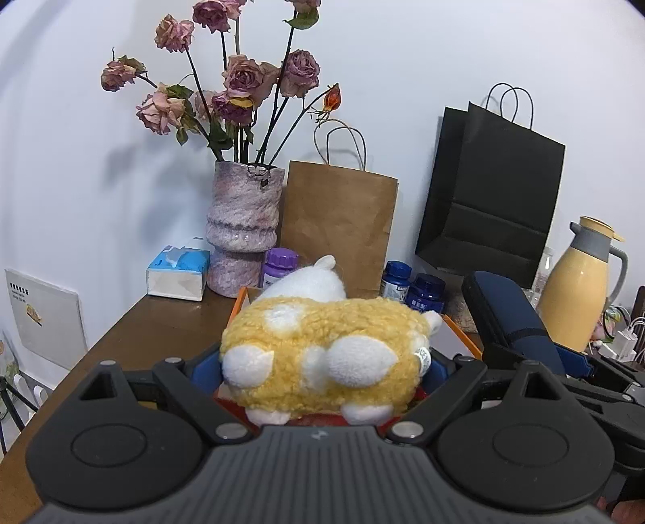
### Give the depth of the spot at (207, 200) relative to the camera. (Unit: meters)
0.580 m.

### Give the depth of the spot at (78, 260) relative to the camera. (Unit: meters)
0.607 m.

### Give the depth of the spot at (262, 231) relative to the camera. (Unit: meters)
0.494 m.

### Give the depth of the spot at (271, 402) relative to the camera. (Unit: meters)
0.102 m.

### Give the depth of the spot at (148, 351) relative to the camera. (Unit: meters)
0.333 m.

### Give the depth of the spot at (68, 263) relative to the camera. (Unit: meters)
0.607 m.

